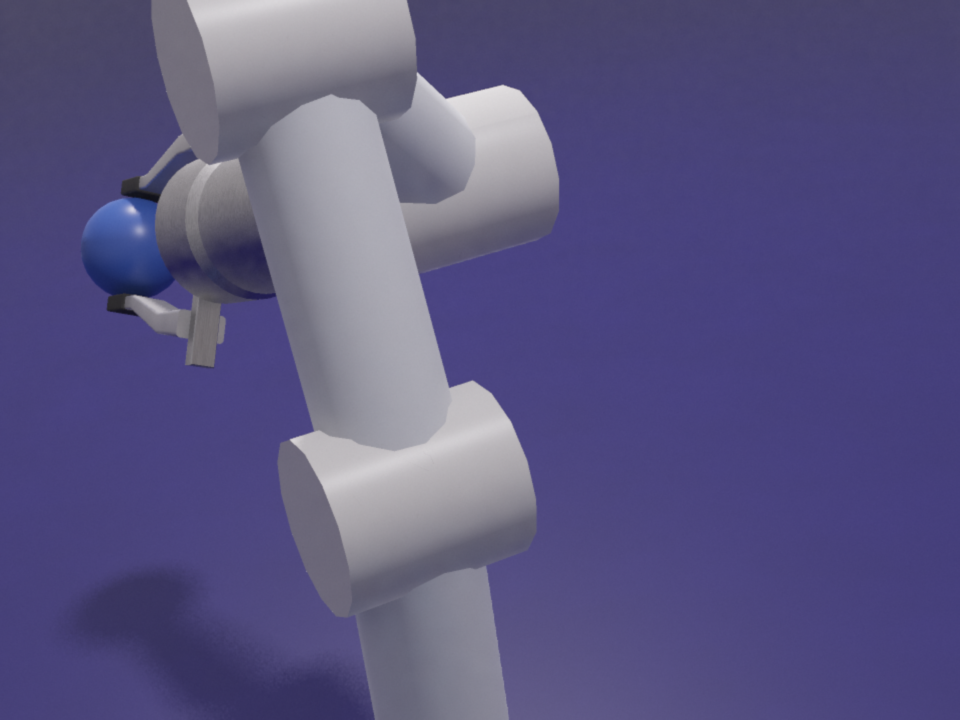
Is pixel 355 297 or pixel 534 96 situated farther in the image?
pixel 534 96

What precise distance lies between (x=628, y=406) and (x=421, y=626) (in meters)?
0.437

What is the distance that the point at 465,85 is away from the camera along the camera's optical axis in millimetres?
1766

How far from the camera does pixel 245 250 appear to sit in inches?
25.04

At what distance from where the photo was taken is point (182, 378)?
1.045 meters

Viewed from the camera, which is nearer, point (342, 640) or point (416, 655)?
point (416, 655)

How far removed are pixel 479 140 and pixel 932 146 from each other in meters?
0.860

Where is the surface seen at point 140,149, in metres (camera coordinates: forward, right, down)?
(1.684, -0.371, -0.230)

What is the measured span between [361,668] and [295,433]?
269mm

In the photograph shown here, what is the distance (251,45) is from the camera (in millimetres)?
446

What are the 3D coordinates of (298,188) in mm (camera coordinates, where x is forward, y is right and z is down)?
(463, -55, -52)

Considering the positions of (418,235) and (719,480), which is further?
(719,480)

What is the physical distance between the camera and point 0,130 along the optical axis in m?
1.874

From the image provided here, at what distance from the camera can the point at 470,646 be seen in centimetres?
50.0

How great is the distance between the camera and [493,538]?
0.484m

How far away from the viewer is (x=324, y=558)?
1.588 feet

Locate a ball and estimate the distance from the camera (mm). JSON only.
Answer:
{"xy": [125, 249], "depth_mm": 759}

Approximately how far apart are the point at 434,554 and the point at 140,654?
30.2cm
